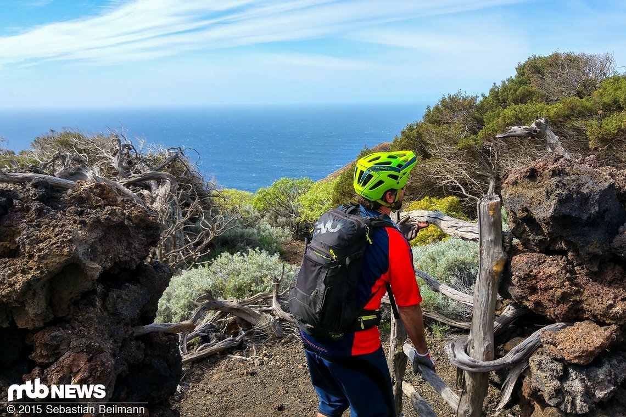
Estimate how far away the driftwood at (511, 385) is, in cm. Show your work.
Edges: (525, 358), (494, 414)
True span ≈ 43.3 cm
Span in pixels = √((525 − 494)² + (414 − 358)²) = 64 px
Focal length ≈ 450 px
Depth = focal length × true span ÷ span in pixels = 450 × 43.3 ÷ 64 = 304.5 cm
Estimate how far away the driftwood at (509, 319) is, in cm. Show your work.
Edges: (493, 333), (525, 308)
True span ≈ 29.2 cm
Span in pixels = √((525 − 493)² + (333 − 308)²) = 41 px
Depth = focal length × true span ÷ span in pixels = 450 × 29.2 ÷ 41 = 320.5 cm
